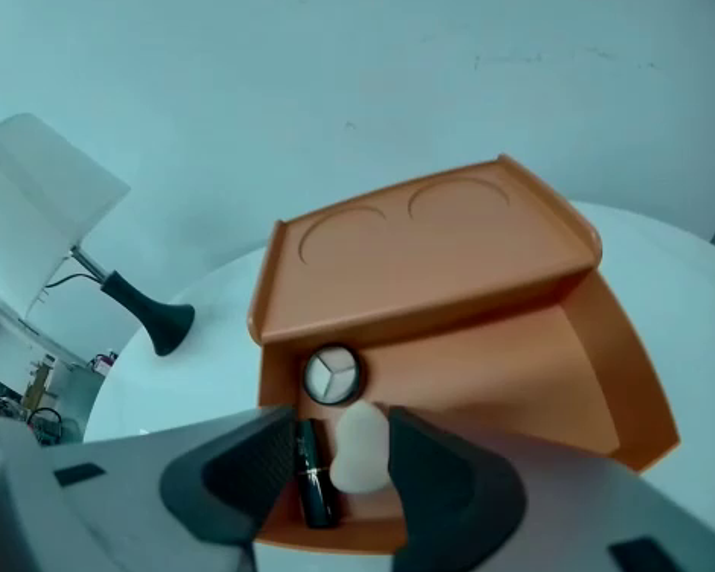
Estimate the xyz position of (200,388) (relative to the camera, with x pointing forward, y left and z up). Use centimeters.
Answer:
(22.0, 18.3, -12.1)

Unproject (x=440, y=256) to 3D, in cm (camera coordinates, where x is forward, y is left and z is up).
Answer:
(14.9, -5.5, 2.0)

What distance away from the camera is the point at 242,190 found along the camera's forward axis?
0.988 feet

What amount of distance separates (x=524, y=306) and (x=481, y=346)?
0.152 feet

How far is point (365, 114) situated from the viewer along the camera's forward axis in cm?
23.2

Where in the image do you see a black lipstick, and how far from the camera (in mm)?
[312,475], 125 mm

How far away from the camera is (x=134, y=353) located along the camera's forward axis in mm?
305

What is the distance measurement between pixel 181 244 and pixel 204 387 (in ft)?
0.955

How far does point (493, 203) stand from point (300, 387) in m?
0.213

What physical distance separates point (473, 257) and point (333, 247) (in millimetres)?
106

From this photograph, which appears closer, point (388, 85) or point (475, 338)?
point (475, 338)

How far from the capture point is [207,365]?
0.239m

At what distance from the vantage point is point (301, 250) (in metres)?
0.198

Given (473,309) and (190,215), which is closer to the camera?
(473,309)

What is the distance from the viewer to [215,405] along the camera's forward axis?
0.660 ft

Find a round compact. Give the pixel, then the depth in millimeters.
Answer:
[330, 376], 164 millimeters

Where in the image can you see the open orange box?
[562, 355]

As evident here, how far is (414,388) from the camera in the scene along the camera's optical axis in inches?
6.20

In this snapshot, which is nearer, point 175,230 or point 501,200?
point 501,200

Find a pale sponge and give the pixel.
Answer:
[362,451]

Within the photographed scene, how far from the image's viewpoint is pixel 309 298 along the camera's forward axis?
15.9cm
